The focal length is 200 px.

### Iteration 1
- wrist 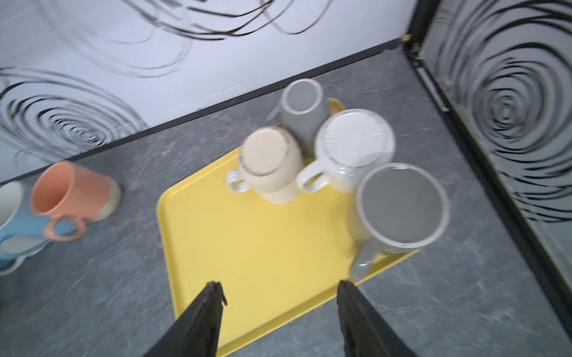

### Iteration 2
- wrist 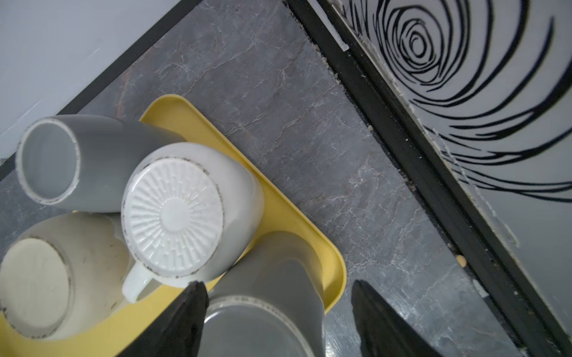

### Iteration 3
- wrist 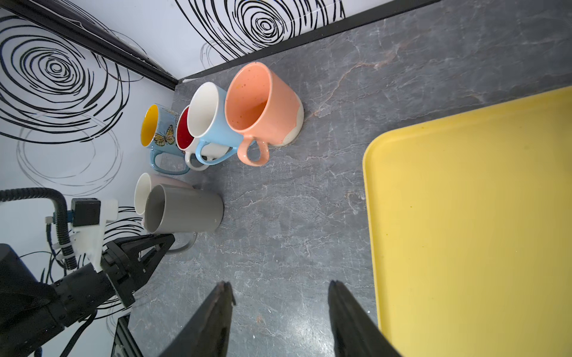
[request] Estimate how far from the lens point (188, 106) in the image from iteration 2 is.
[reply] About 214 millimetres from the camera.
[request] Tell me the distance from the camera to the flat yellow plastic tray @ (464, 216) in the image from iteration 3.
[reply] Its depth is about 189 millimetres.
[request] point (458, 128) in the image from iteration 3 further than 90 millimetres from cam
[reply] Yes.
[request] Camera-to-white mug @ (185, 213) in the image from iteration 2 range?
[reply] Close to 126 millimetres.
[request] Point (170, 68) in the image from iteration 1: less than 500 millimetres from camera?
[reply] Yes.
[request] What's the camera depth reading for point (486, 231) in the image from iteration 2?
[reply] The depth is 216 millimetres.
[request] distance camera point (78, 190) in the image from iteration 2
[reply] I'd say 126 millimetres.
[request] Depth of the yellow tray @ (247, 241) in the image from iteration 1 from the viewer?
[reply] Roughly 320 millimetres from the viewpoint.
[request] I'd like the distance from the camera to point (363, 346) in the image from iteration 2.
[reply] Approximately 82 millimetres.
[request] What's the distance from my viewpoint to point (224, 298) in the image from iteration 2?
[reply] Somewhere near 94 millimetres.
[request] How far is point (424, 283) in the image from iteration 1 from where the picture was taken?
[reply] Looks like 252 millimetres.
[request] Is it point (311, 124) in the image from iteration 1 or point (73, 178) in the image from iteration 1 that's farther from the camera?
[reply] My answer is point (73, 178) in the image from iteration 1.
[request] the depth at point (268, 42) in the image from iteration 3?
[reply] The camera is 417 millimetres from point (268, 42) in the image from iteration 3.
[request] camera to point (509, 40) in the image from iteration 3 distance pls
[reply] About 190 millimetres from the camera.
